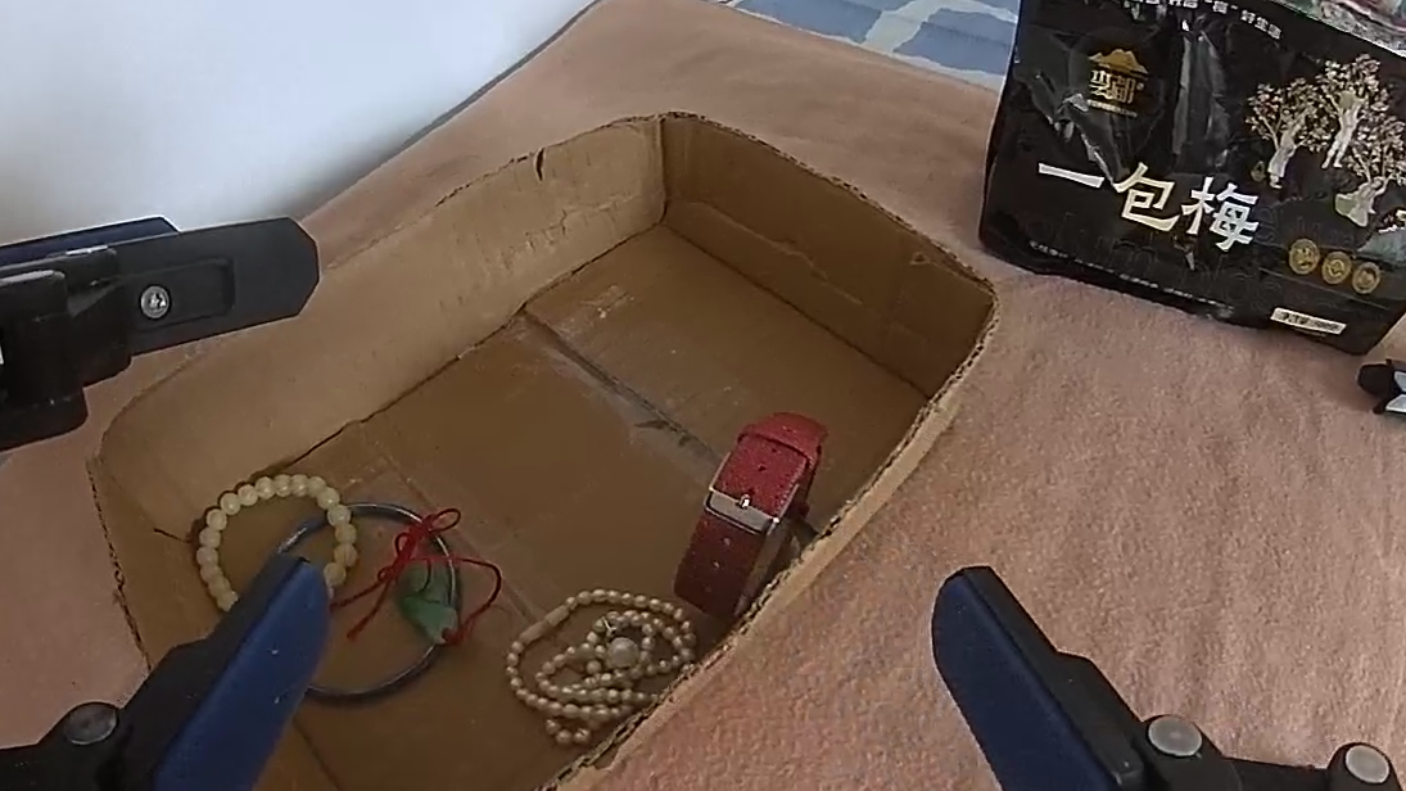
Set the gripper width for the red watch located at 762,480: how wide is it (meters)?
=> Looks like 0.02 meters.
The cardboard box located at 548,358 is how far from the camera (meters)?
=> The depth is 0.30 meters.
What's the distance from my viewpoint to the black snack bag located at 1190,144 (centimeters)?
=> Roughly 26 centimeters.
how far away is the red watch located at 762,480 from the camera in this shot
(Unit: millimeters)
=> 197 millimeters.
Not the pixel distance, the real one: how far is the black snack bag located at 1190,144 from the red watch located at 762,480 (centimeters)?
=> Somewhere around 25 centimeters.
